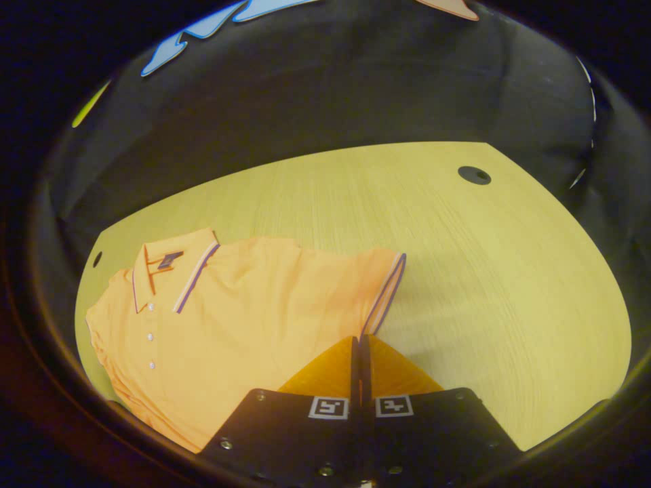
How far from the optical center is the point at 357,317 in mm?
164

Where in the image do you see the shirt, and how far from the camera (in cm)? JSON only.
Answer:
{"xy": [229, 325], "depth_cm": 17.4}

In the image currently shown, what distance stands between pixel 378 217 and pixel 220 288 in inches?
7.78

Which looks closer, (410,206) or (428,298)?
(428,298)

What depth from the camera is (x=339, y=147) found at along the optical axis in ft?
1.271

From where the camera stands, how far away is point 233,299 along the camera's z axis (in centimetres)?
19.5

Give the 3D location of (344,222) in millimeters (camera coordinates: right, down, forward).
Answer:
(21, -28, 245)

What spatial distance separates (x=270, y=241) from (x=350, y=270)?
104 mm

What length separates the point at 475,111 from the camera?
0.944 feet

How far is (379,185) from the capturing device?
28.5cm

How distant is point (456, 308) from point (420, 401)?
0.383ft

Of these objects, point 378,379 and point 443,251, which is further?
point 443,251

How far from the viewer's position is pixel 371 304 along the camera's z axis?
16.7cm

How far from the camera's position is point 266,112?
305mm

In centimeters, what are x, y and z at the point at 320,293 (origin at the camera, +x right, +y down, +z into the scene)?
(-0.5, 5.0, 18.7)

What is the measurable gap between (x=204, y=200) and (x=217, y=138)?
13.5 cm

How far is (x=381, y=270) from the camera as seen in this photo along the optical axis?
7.38 inches

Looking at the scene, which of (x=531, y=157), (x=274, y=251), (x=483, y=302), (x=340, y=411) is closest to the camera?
(x=340, y=411)

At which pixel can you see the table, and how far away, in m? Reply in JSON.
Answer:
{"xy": [500, 285], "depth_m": 0.148}
